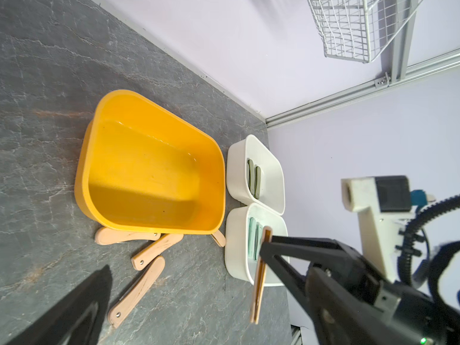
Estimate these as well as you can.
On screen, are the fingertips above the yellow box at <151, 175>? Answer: No.
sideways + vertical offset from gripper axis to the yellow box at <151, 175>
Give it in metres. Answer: The gripper should go 0.085 metres left and 0.075 metres down.
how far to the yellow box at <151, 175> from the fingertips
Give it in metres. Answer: I estimate 0.260 metres.
